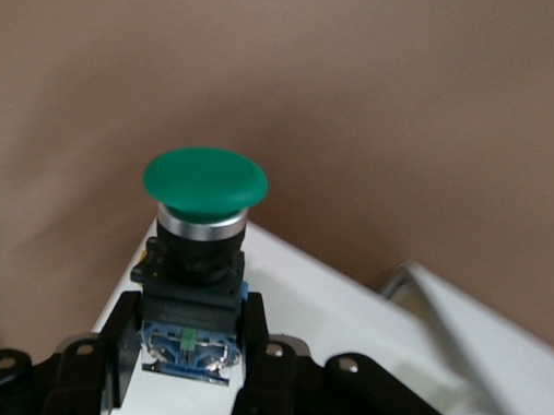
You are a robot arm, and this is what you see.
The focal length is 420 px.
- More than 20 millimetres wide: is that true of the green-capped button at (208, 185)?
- yes
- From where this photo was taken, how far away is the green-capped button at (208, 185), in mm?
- In camera coordinates, the green-capped button at (208, 185) has a depth of 130 millimetres.
